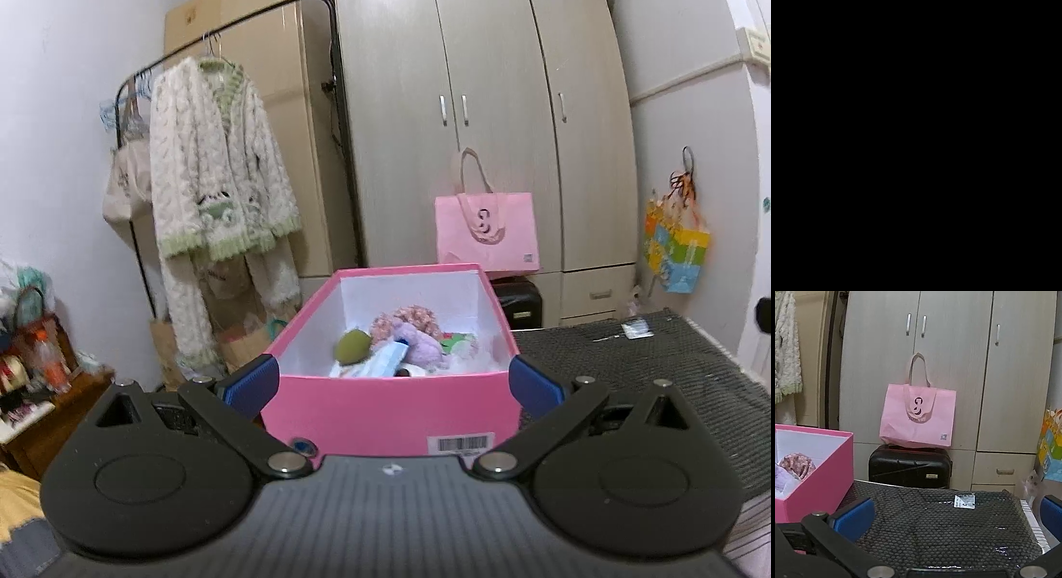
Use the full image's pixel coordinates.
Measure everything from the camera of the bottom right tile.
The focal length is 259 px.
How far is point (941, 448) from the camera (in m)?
1.20
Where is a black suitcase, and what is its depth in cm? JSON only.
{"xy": [910, 467], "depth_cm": 106.4}
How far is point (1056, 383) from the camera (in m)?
1.23
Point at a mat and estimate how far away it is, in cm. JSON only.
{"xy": [946, 522], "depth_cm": 43.5}
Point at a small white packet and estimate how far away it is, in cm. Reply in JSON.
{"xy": [964, 501], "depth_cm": 50.5}
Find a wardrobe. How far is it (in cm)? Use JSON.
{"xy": [954, 338], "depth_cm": 115.4}
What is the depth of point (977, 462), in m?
1.35
